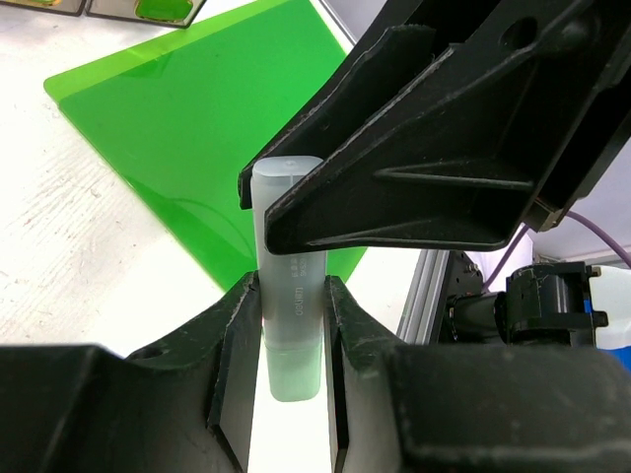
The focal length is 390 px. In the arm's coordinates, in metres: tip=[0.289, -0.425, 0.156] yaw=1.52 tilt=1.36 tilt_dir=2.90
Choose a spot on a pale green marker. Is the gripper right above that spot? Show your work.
Pale green marker: at (292, 278)
Going straight down, the gripper lands at: (294, 283)
Error right in the image: about -0.008 m
Error up in the image: about -0.002 m
Image right, in the arm's axes = (cos(yaw), sin(yaw)) = (cos(1.52), sin(1.52)) = (0.051, 0.999)
Image up, in the arm's axes = (-sin(yaw), cos(yaw)) = (-0.999, 0.051)
Move = error right * image right + error up * image up = -0.008 * (0.051, 0.999) + (-0.002) * (-0.999, 0.051) = (0.002, -0.008) m
Target = tip + move = (0.289, -0.425) + (0.002, -0.008) = (0.291, -0.433) m
Length of the move = sqrt(0.002^2 + (-0.008)^2) = 0.008 m
Lined up (within 0.02 m)? 0.008 < 0.02, so yes
